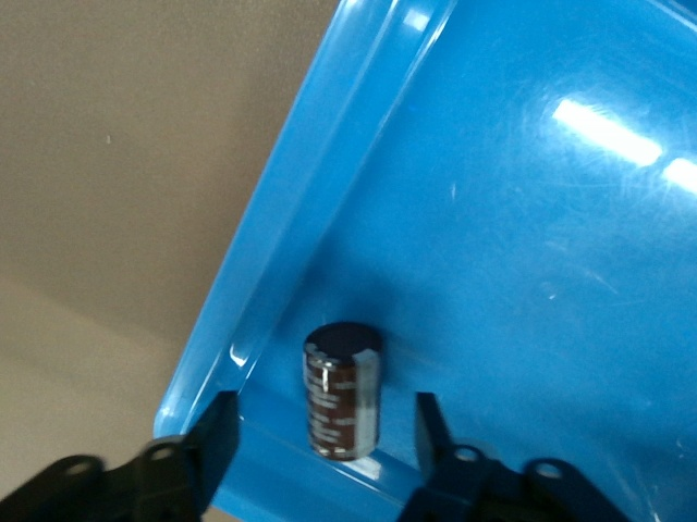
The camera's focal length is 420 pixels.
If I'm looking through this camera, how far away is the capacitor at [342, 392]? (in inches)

6 inches.

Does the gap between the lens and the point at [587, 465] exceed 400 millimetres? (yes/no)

No.

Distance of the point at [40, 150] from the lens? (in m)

0.16 metres.

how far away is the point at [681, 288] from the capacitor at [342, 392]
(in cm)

12 centimetres.

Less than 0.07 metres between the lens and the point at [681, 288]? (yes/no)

No.

